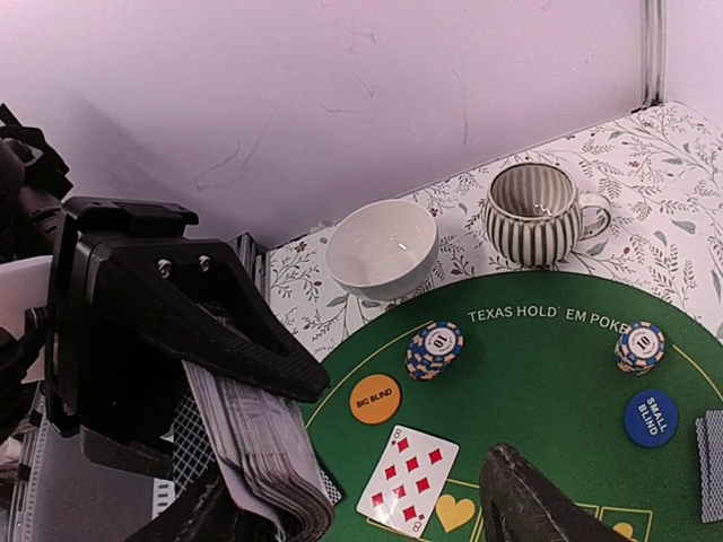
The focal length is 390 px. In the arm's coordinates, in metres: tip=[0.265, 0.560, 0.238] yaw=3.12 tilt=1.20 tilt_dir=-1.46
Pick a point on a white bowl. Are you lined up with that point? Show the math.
White bowl: pixel (382, 248)
Spot straight below the gripper: (466, 518)
Gap right in the image ≈ -0.047 m
Gap up in the image ≈ 0.278 m
Image right, in the arm's axes = (cos(yaw), sin(yaw)) = (cos(3.12), sin(3.12)) = (-1.000, 0.022)
Image up, in the arm's axes = (-sin(yaw), cos(yaw)) = (-0.022, -1.000)
Move = gap right * image right + gap up * image up = -0.047 * (-1.000, 0.022) + 0.278 * (-0.022, -1.000) = (0.041, -0.279) m
New position = tip + move = (0.265, 0.560) + (0.041, -0.279) = (0.306, 0.281) m
Length of the move = sqrt(0.041^2 + (-0.279)^2) = 0.282 m
Lined up (within 0.02 m)? 0.282 >= 0.02, so no
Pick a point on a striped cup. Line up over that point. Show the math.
Striped cup: pixel (525, 198)
Spot straight below the gripper: (466, 518)
Gap right in the image ≈ 0.118 m
Gap up in the image ≈ 0.281 m
Image right, in the arm's axes = (cos(yaw), sin(yaw)) = (cos(3.12), sin(3.12)) = (-1.000, 0.022)
Image up, in the arm's axes = (-sin(yaw), cos(yaw)) = (-0.022, -1.000)
Move = gap right * image right + gap up * image up = 0.118 * (-1.000, 0.022) + 0.281 * (-0.022, -1.000) = (-0.124, -0.278) m
New position = tip + move = (0.265, 0.560) + (-0.124, -0.278) = (0.141, 0.282) m
Length of the move = sqrt((-0.124)^2 + (-0.278)^2) = 0.304 m
Lined up to begin with (within 0.02 m)? 0.304 >= 0.02, so no
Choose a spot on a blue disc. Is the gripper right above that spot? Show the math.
Blue disc: pixel (651, 411)
Spot straight below the gripper: (466, 518)
Gap right in the image ≈ 0.164 m
Gap up in the image ≈ 0.047 m
Image right, in the arm's axes = (cos(yaw), sin(yaw)) = (cos(3.12), sin(3.12)) = (-1.000, 0.022)
Image up, in the arm's axes = (-sin(yaw), cos(yaw)) = (-0.022, -1.000)
Move = gap right * image right + gap up * image up = 0.164 * (-1.000, 0.022) + 0.047 * (-0.022, -1.000) = (-0.165, -0.043) m
New position = tip + move = (0.265, 0.560) + (-0.165, -0.043) = (0.100, 0.517) m
Length of the move = sqrt((-0.165)^2 + (-0.043)^2) = 0.171 m
Lined up (within 0.02 m)? 0.171 >= 0.02, so no
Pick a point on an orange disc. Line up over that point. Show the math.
Orange disc: pixel (375, 400)
Spot straight below the gripper: (466, 518)
Gap right in the image ≈ -0.069 m
Gap up in the image ≈ 0.116 m
Image right, in the arm's axes = (cos(yaw), sin(yaw)) = (cos(3.12), sin(3.12)) = (-1.000, 0.022)
Image up, in the arm's axes = (-sin(yaw), cos(yaw)) = (-0.022, -1.000)
Move = gap right * image right + gap up * image up = -0.069 * (-1.000, 0.022) + 0.116 * (-0.022, -1.000) = (0.066, -0.118) m
New position = tip + move = (0.265, 0.560) + (0.066, -0.118) = (0.331, 0.442) m
Length of the move = sqrt(0.066^2 + (-0.118)^2) = 0.135 m
Lined up to begin with (within 0.02 m)? 0.135 >= 0.02, so no
